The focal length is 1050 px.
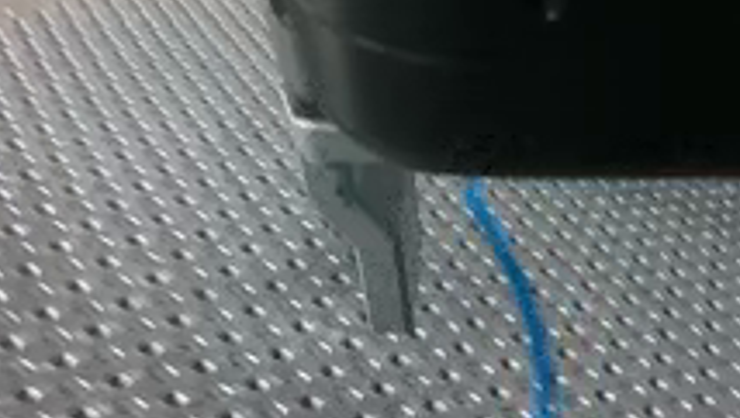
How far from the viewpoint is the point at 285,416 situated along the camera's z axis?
1.216 feet

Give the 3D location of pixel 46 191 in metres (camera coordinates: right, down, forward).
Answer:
(-0.135, -0.007, 0.471)

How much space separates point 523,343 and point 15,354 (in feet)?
0.628

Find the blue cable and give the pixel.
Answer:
(544, 388)

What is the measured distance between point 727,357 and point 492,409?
0.128 m

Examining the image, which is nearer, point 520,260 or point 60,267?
point 60,267

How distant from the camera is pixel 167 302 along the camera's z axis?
1.377 feet

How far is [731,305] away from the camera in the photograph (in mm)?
493

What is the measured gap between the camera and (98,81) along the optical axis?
57.5 cm

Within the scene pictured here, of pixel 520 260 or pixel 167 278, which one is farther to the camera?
pixel 520 260

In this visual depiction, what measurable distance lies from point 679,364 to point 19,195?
0.944ft

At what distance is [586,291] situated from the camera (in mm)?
479

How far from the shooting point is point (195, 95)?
1.912 feet

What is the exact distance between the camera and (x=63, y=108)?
0.539m

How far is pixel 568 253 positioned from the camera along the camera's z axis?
19.93 inches

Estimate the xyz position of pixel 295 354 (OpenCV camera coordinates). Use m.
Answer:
(-0.028, 0.055, 0.401)

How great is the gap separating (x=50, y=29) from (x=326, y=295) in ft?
0.897

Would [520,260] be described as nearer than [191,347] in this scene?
No
